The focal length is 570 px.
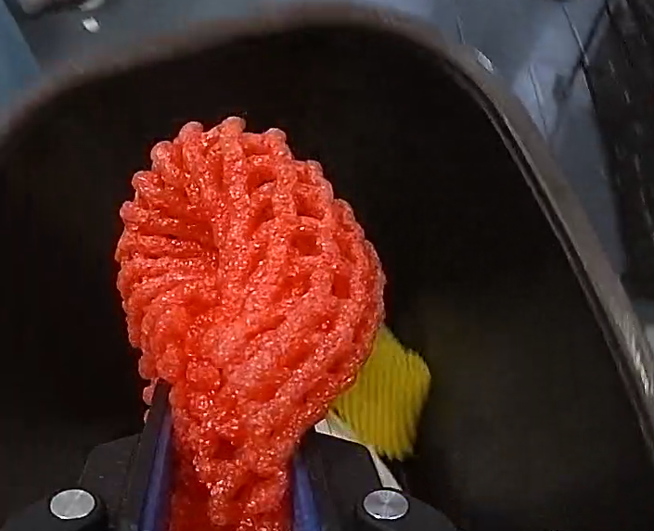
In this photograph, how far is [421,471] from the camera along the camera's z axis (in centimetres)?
37.3

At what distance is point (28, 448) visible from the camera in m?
0.172

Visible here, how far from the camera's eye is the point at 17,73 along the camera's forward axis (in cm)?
40.6

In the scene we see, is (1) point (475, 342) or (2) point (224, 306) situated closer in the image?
(2) point (224, 306)

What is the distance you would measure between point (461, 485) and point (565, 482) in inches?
4.81

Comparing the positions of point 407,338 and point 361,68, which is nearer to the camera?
point 361,68

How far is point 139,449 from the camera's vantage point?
88 millimetres

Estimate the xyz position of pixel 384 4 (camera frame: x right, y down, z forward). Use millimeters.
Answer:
(148, -593, 1208)

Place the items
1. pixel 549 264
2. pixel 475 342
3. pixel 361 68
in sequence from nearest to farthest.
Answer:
1. pixel 549 264
2. pixel 361 68
3. pixel 475 342

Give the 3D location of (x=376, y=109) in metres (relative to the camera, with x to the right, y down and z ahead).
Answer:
(0.022, -0.066, 0.238)

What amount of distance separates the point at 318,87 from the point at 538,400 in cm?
15.5

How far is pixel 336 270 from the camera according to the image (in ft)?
0.351

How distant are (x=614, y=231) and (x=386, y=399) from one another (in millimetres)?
779

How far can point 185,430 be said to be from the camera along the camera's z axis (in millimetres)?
96

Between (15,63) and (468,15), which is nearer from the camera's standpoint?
(15,63)

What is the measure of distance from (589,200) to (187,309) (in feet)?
3.303

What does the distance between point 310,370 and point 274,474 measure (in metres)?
0.019

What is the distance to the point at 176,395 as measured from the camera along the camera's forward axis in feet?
0.327

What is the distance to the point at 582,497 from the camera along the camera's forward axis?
0.613 feet

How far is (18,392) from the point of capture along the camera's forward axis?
0.178 metres

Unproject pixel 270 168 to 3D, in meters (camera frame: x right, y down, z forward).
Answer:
(-0.012, -0.020, 0.117)

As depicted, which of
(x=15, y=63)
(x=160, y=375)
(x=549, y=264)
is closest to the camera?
(x=160, y=375)

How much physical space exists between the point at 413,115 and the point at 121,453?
0.599 feet
